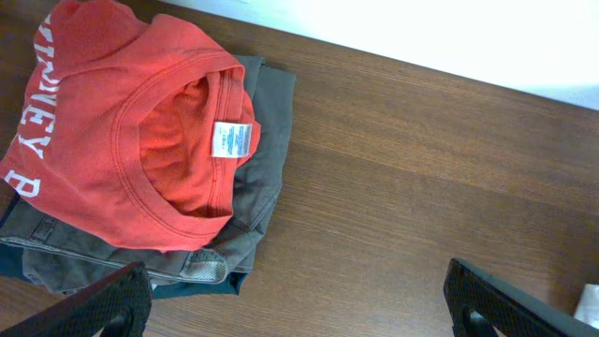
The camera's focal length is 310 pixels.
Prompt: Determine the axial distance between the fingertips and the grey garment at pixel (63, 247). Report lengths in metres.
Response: Around 0.155 metres

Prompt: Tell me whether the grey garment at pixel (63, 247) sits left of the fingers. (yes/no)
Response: Yes

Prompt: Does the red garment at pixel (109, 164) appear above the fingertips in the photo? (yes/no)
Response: Yes

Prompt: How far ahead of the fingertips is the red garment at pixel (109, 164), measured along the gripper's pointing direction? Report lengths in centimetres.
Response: Around 17.7 centimetres

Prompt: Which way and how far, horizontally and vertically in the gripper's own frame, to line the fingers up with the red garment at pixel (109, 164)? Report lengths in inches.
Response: 6.8 inches left, 1.8 inches down

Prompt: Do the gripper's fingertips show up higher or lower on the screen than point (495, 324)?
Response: Higher

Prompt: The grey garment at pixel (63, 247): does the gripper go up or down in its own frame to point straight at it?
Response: Down

